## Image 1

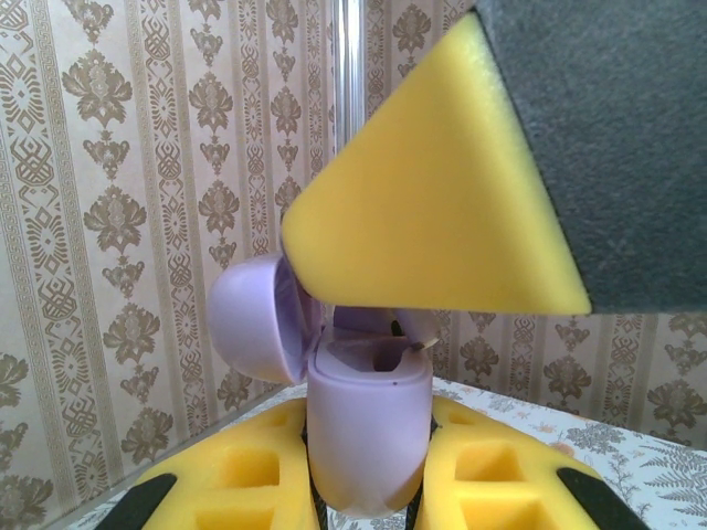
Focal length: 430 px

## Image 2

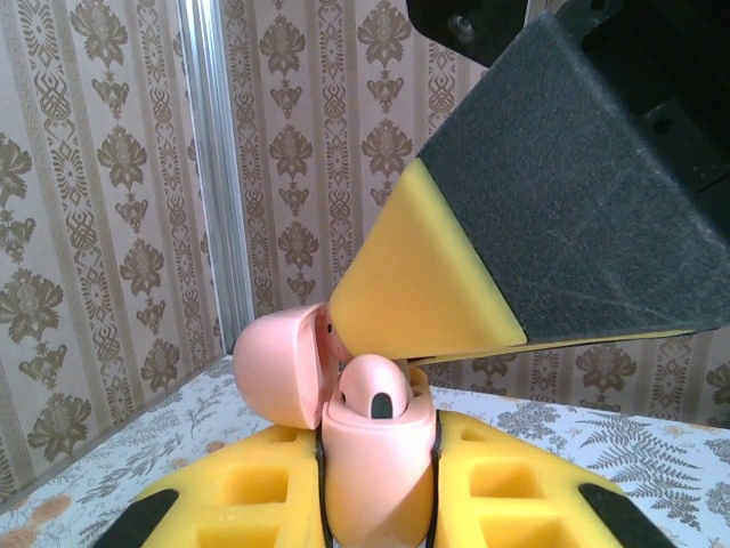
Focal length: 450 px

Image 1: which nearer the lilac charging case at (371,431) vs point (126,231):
The lilac charging case at (371,431).
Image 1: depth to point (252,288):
6.6 centimetres.
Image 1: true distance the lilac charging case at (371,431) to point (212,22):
61.3 centimetres.
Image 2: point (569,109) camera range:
6.9 centimetres.
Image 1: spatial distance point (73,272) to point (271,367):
47.0 centimetres.
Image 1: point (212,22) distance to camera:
54.2 centimetres.
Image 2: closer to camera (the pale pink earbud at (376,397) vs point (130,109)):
The pale pink earbud at (376,397).
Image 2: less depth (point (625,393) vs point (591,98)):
Point (591,98).
